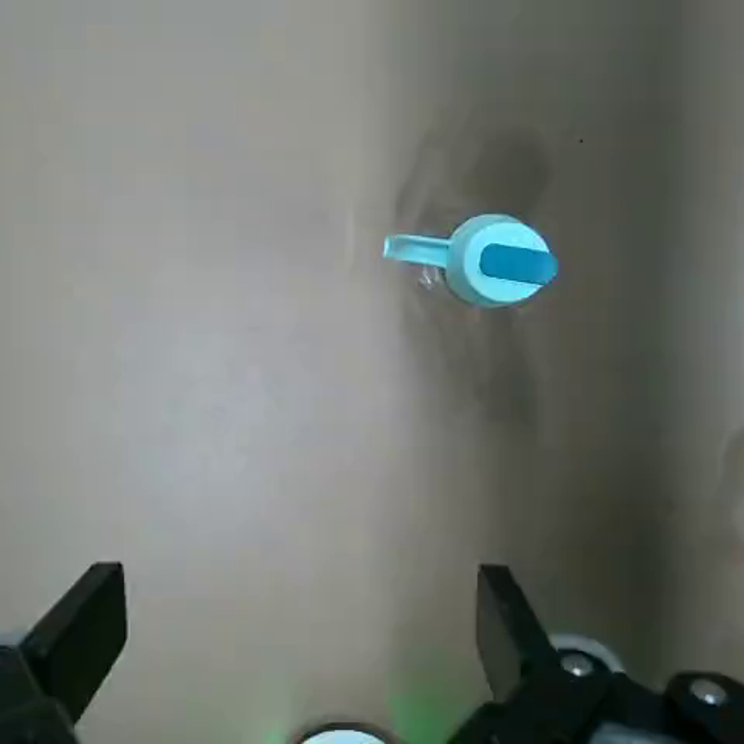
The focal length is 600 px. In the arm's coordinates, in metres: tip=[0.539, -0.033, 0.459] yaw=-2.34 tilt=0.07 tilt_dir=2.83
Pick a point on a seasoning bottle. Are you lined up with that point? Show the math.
Seasoning bottle: pixel (492, 264)
Spot straight below the gripper: (322, 344)
Offset right in the image ≈ 0.115 m
Offset up in the image ≈ 0.079 m
Image right, in the arm's axes = (cos(yaw), sin(yaw)) = (cos(-2.34), sin(-2.34)) = (-0.696, -0.718)
Image up, in the arm's axes = (-sin(yaw), cos(yaw)) = (0.718, -0.696)
Move = offset right × image right + offset up × image up = 0.115 × (-0.696, -0.718) + 0.079 × (0.718, -0.696) = (-0.023, -0.138) m
Target = tip + move = (0.539, -0.033) + (-0.023, -0.138) = (0.516, -0.171) m
Distance to move = √((-0.023)² + (-0.138)²) = 0.140 m
Lined up (within 0.02 m)? 0.140 ≥ 0.02, so no
